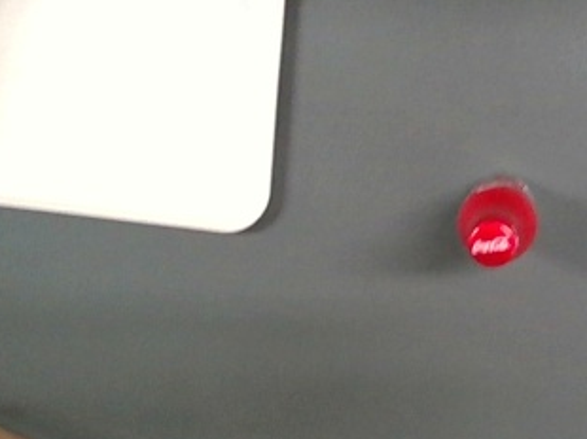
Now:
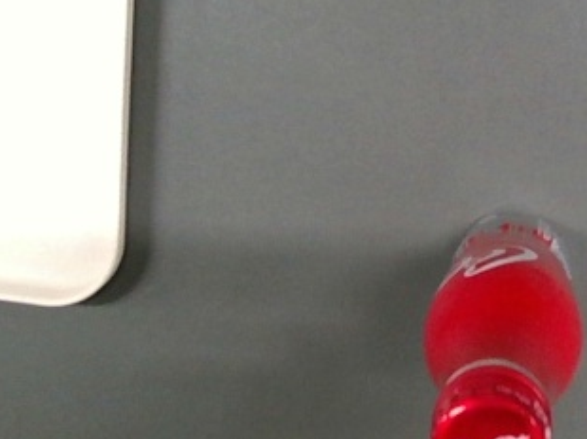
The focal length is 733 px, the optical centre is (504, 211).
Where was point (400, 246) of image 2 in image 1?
[434, 195]
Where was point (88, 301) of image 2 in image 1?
[246, 230]
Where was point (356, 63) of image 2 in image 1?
[410, 88]
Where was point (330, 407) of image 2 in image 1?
[391, 293]
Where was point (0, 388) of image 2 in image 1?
[191, 283]
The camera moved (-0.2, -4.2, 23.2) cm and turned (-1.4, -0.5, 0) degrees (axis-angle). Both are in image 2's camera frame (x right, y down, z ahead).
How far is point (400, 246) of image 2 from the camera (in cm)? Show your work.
Same point in image 1: (434, 195)
Lens distortion: small
With the camera's turn undone = (434, 195) rotated by (1.4, 0.5, 0) degrees = (440, 177)
Disparity in y = 177 - 246 = -69 px
Pixels from centre = 177 - 211 = -34 px
Depth = (focal length * move down - pixels from centre * move ahead) / disparity = (733 * (-4.2) - (-34) * 23.2) / (-69) = (-3078.6 - (-788.8)) / (-69) = -2289.8 / (-69) = 33.2 cm
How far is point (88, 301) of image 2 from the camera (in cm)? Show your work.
Same point in image 1: (246, 230)
Lens distortion: small
With the camera's turn undone = (246, 230) rotated by (1.4, 0.5, 0) degrees = (253, 212)
Disparity in x = 253 - 88 = 165 px
Pixels from centre = 253 - 504 = -251 px
Depth = (focal length * move right - pixels from centre * move ahead) / disparity = (733 * (-0.2) - (-251) * 23.2) / 165 = (-146.6 - (-5823.2)) / 165 = 5676.6 / 165 = 34.4 cm
